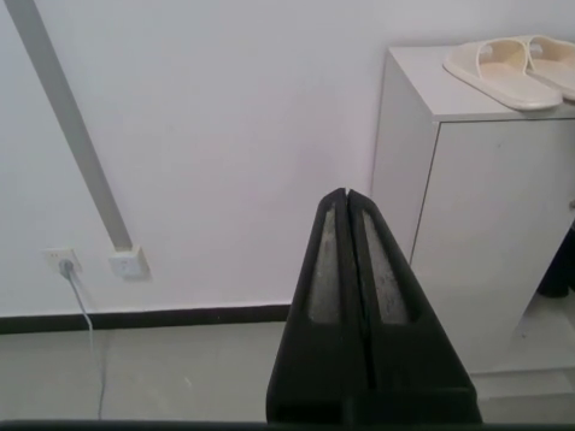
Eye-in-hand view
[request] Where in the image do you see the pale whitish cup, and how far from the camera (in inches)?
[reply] pale whitish cup not visible
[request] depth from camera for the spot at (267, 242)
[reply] 35.6 inches
